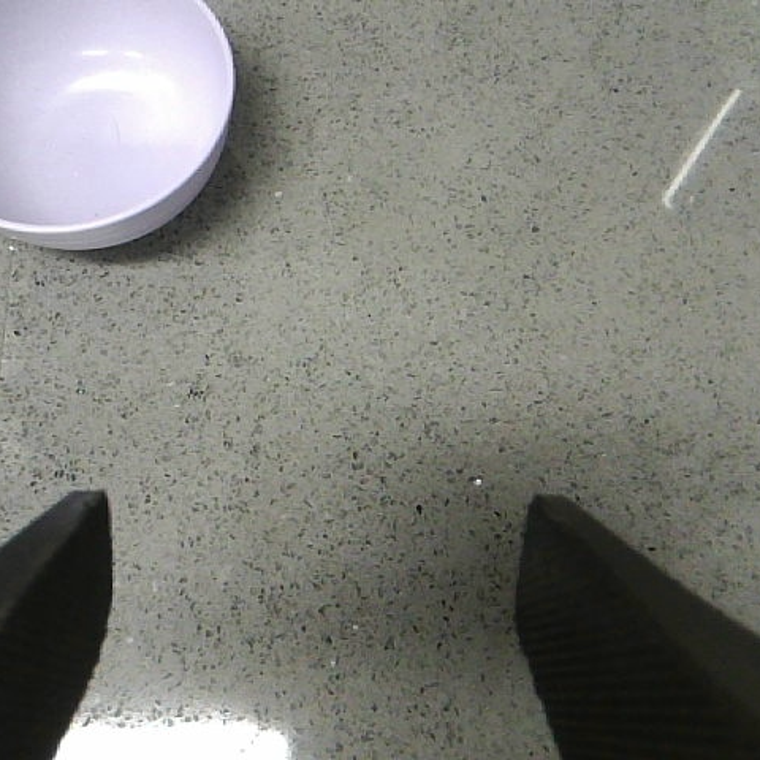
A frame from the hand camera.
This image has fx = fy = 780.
Give me the fingertip distance to the bowl seen at x=64, y=119. In metres, please. -> 0.310
